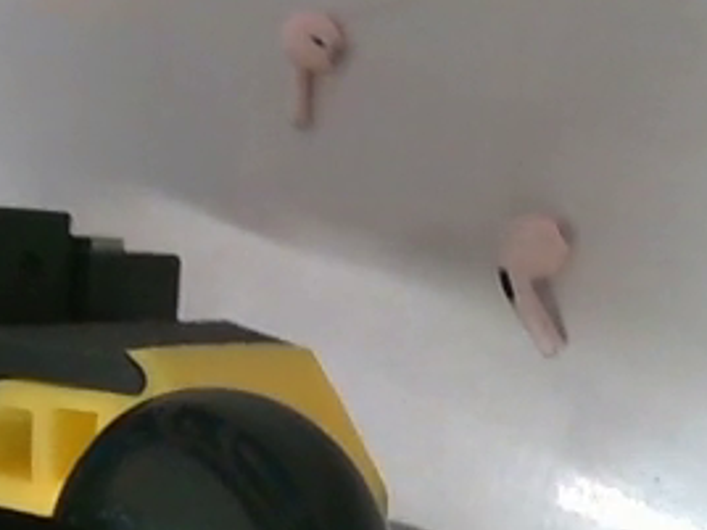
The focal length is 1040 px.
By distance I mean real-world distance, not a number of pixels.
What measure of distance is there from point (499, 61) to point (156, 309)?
10.8 centimetres

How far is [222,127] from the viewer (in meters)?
0.334

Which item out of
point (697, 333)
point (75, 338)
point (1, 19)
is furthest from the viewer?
point (1, 19)

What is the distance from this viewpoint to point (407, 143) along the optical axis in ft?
0.920

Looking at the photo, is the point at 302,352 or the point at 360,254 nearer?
the point at 302,352

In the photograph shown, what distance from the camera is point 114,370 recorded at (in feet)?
0.463

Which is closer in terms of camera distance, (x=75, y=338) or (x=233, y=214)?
(x=75, y=338)

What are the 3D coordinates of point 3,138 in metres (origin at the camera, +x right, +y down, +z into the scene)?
(-0.150, -0.054, 0.441)

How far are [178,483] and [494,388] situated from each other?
163mm

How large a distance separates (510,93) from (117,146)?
0.572 feet

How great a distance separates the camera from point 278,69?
31.4 centimetres

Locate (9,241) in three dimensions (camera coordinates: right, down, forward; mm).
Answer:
(-62, -4, 185)

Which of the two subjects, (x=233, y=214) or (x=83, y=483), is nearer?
(x=83, y=483)

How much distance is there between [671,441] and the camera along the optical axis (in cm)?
23.2

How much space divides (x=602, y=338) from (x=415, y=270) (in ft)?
0.192

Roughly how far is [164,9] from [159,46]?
0.48 inches

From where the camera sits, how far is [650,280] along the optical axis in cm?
23.3

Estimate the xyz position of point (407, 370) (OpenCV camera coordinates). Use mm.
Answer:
(15, 29, 285)

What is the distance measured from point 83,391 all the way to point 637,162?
0.141 metres

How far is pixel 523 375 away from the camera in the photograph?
258mm

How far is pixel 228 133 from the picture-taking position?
1.093 feet

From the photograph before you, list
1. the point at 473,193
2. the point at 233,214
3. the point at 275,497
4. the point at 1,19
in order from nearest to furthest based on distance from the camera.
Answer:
1. the point at 275,497
2. the point at 473,193
3. the point at 233,214
4. the point at 1,19

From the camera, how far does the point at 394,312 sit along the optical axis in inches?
11.30
